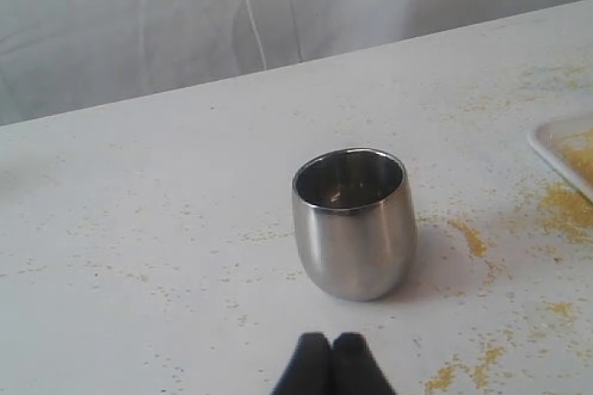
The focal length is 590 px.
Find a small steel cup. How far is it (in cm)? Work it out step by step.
Pixel: (352, 197)
Edges: (341, 151), (368, 300)
Size in the image = √((368 - 341)² + (300 - 151)²) = 151 px
Actual size ≈ 9.2 cm
Distance from the camera = focal length · actual size / size in the image = 590 · 9.2 / 151 = 35.9 cm
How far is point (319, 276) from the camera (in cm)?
33.9
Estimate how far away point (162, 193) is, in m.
0.49
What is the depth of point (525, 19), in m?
0.71
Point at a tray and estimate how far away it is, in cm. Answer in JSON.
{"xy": [548, 135], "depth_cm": 48.5}
